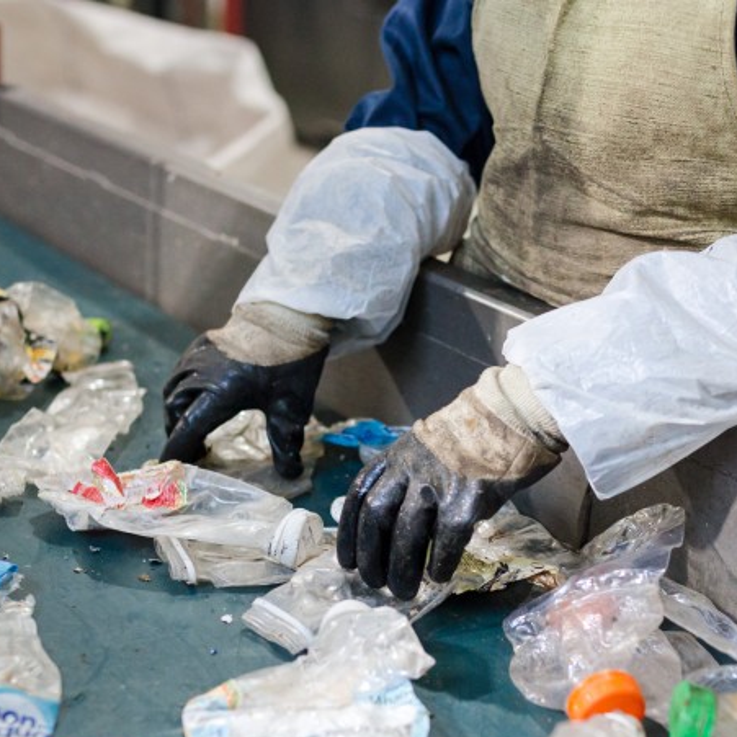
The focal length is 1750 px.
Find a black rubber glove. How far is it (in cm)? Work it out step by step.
Position in the image: (437, 492)
Edge pixels: (348, 567), (520, 422)
Size in the image = √((520 - 348)² + (567 - 422)²) = 225 px
True size ≈ 16.3 cm
Distance = focal length × true size / size in the image = 1750 × 16.3 / 225 = 126.8 cm
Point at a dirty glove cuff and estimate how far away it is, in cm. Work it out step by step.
Position in the image: (270, 334)
Edge pixels: (206, 335), (327, 334)
Size in the image = √((327 - 206)² + (335 - 334)²) = 121 px
True size ≈ 10.5 cm
Distance = focal length × true size / size in the image = 1750 × 10.5 / 121 = 151.9 cm
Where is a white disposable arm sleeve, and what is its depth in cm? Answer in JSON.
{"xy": [703, 347], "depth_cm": 122.0}
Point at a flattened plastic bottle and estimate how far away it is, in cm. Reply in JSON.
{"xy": [317, 703], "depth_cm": 117.5}
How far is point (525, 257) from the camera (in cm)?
159.1
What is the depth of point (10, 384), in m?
1.66
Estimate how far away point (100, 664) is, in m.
1.23
